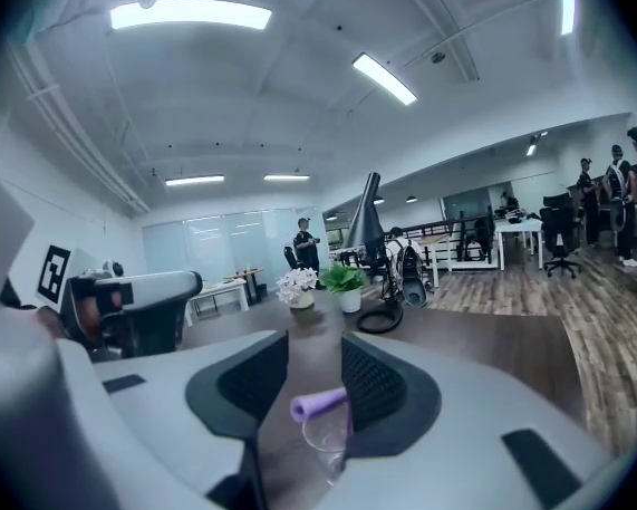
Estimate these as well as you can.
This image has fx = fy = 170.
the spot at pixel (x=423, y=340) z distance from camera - 38.7 cm
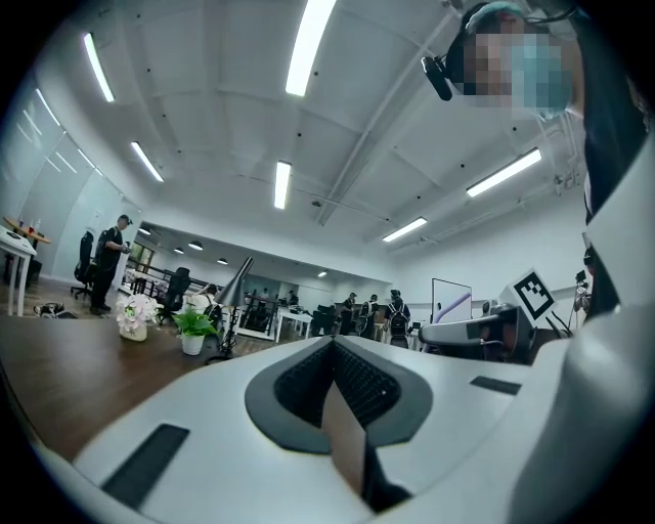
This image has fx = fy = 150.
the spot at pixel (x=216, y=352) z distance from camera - 58.7 cm
